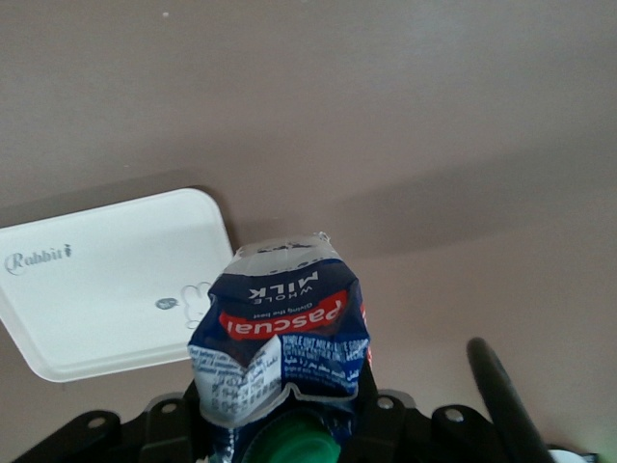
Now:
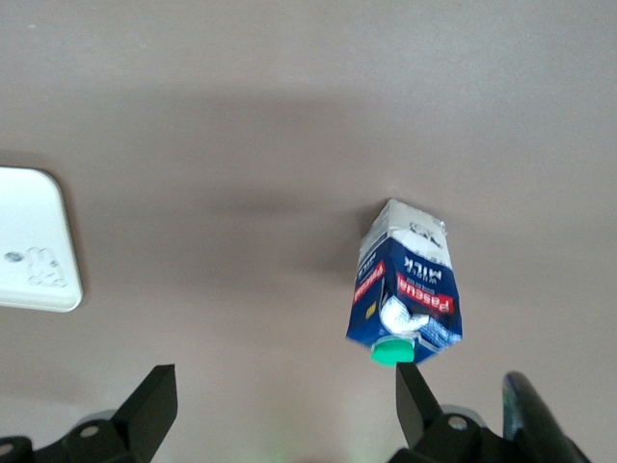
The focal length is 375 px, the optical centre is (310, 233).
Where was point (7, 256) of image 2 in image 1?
[158, 303]
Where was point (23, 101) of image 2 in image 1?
[162, 108]
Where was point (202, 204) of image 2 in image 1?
[390, 169]
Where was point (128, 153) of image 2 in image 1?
[296, 135]
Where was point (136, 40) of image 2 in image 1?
out of view
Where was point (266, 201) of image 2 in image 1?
[464, 144]
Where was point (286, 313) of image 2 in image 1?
[496, 270]
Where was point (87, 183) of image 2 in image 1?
[248, 186]
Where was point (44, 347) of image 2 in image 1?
hidden
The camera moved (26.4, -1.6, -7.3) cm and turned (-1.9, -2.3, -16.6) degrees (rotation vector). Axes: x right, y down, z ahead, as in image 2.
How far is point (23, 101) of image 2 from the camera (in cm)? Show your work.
Same point in image 1: (162, 108)
Lens distortion: small
Without the rotation = (162, 108) rotated by (1.9, 2.3, 16.6) degrees = (220, 61)
Shift in x = 220 - 23 = 197 px
Pixels from centre = 220 - 310 = -90 px
Depth = (focal length * move right - pixels from centre * move ahead) / shift = (375 * 26.4 - (-90) * (-7.3)) / 197 = (9900 - 657) / 197 = 9243 / 197 = 46.9 cm
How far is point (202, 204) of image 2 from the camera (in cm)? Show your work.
Same point in image 1: (390, 169)
Lens distortion: small
Without the rotation = (390, 169) rotated by (1.9, 2.3, 16.6) degrees = (423, 184)
Shift in x = 423 - 202 = 221 px
Pixels from centre = 423 - 310 = 113 px
Depth = (focal length * move right - pixels from centre * move ahead) / shift = (375 * 26.4 - 113 * (-7.3)) / 221 = (9900 - (-824.9)) / 221 = 10724.9 / 221 = 48.5 cm
